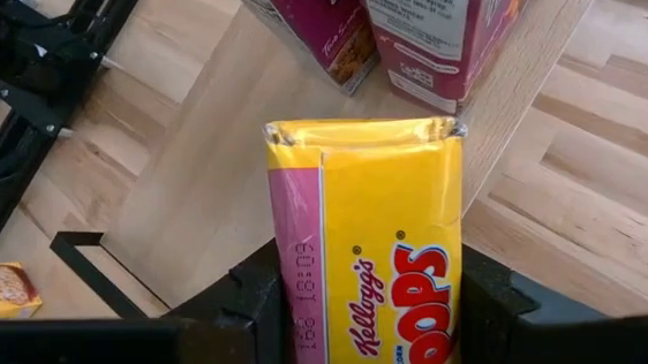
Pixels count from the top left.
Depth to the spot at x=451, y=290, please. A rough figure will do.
Approx. 3 inches
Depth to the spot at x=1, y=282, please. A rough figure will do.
Approx. 18 inches
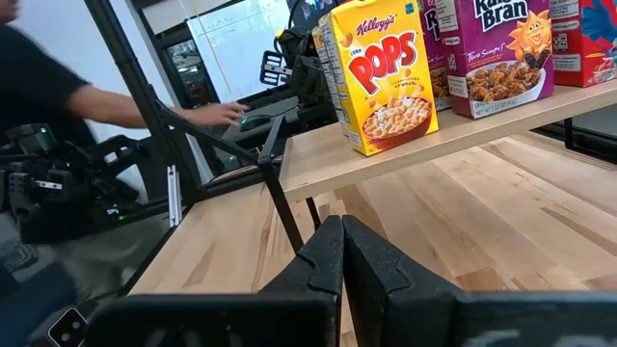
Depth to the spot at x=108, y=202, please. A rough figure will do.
Approx. 33 inches
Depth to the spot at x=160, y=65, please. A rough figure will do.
Approx. 138 inches
